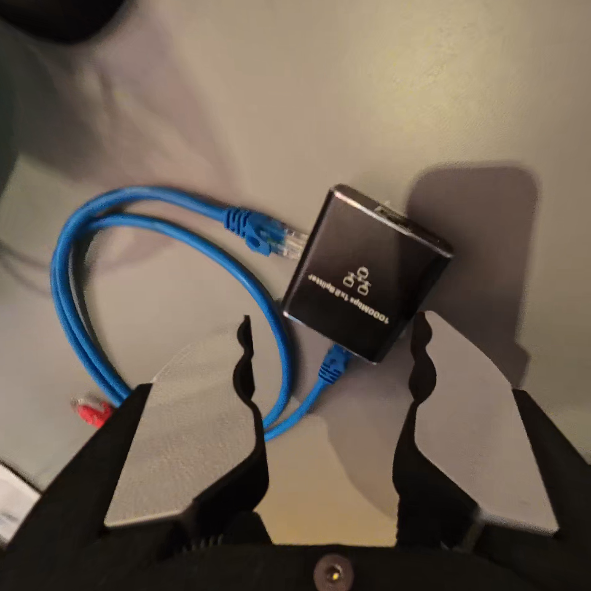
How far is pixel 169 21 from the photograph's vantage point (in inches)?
6.02

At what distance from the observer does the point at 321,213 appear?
0.135m

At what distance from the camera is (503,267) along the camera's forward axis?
0.133 m

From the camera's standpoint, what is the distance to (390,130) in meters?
0.134

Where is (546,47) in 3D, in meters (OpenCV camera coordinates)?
(0.081, -0.078, 0.109)

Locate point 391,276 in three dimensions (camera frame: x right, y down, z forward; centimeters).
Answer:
(3.9, -0.7, 13.2)

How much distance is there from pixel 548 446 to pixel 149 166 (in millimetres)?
191

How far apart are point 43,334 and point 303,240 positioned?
210 mm

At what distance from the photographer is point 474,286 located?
13.9 cm

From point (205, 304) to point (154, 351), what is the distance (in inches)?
2.27

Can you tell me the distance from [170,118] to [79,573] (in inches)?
6.52

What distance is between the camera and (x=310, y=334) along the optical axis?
0.178m

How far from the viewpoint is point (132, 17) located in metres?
0.158

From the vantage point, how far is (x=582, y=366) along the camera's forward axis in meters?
0.132

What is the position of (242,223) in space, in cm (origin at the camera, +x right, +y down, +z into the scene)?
(-2.2, -3.1, 16.3)

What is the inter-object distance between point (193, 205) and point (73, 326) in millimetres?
121

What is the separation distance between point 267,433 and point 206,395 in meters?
0.141

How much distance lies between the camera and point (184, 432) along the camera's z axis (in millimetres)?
76
